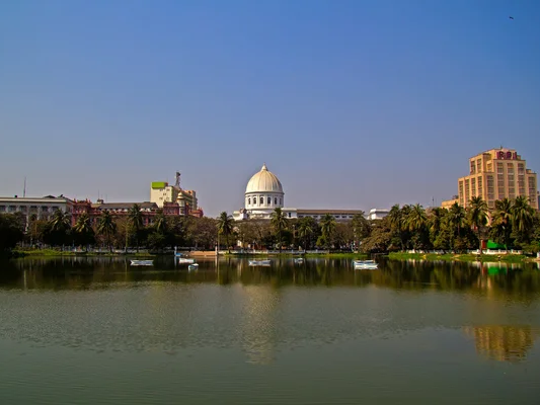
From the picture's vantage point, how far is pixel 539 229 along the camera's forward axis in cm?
7165

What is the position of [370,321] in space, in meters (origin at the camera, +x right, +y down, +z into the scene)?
(4.59, 5.46, 24.81)

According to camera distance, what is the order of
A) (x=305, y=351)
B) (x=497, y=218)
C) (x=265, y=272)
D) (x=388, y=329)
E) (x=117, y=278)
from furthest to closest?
(x=497, y=218) > (x=265, y=272) > (x=117, y=278) > (x=388, y=329) > (x=305, y=351)

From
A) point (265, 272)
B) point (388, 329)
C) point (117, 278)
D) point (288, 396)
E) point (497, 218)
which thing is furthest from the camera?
point (497, 218)

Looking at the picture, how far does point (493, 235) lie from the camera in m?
78.6

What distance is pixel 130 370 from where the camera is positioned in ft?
54.9

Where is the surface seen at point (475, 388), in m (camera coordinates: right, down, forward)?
(5.78, 5.23, 15.28)

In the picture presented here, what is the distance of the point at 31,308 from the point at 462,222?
66.3 metres

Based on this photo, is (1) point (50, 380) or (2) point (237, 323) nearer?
(1) point (50, 380)

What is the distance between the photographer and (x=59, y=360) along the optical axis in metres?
17.7

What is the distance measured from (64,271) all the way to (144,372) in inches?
1719

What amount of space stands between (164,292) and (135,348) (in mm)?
18004

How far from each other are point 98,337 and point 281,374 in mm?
8538

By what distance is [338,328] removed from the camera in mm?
23062

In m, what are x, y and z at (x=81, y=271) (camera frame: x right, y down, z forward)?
(-19.87, 7.33, 56.49)

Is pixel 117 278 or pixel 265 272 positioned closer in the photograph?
pixel 117 278

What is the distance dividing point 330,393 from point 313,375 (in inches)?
58.4

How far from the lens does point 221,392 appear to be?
14851 mm

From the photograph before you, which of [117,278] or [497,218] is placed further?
[497,218]

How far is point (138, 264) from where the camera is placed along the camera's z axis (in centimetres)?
7322

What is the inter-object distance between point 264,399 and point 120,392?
13.2 ft

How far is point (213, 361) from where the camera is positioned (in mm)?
17591

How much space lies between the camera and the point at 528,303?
3065 centimetres
